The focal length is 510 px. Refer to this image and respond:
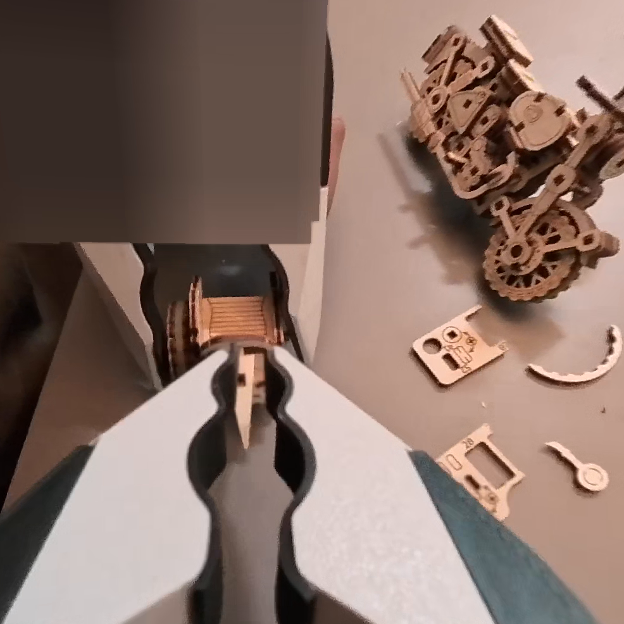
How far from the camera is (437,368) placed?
200 millimetres

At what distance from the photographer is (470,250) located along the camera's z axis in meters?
0.232

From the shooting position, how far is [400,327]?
215 mm

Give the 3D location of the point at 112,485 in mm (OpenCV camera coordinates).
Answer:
(-34, 30, 79)

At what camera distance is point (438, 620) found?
62 millimetres

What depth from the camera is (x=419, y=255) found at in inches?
9.16

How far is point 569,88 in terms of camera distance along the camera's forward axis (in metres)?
0.274

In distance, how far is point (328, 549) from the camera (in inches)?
2.80

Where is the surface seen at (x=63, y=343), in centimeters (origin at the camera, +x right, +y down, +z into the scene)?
(-11.4, 1.6, 22.1)

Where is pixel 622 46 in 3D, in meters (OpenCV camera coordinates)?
(0.143, -0.119, 0.284)

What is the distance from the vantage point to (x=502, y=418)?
0.631ft

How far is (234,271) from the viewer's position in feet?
0.773
